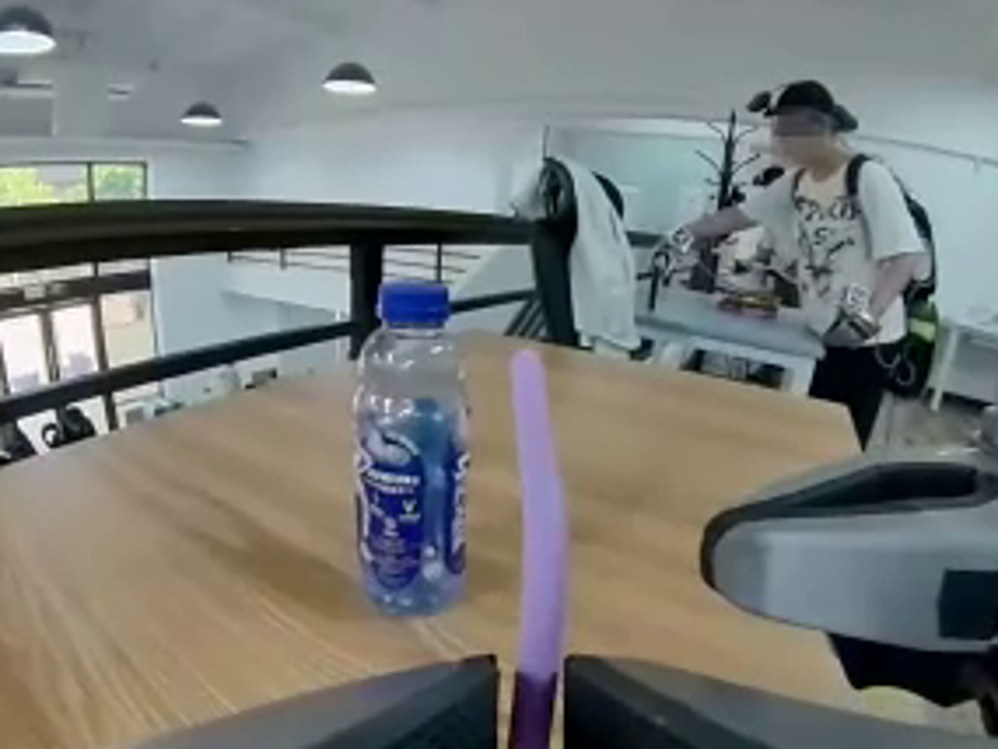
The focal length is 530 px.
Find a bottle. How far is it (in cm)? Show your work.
Location: (407, 411)
Edges: (358, 448), (467, 448)
Size in pixels = 467 - 358 = 109 px
Actual size ≈ 6.3 cm
Depth = focal length * actual size / size in pixels = 530 * 6.3 / 109 = 30.6 cm
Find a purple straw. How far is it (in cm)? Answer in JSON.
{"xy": [548, 659], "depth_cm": 10.2}
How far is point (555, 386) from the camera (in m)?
0.86
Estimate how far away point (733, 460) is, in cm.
63.5
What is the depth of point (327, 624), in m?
0.32
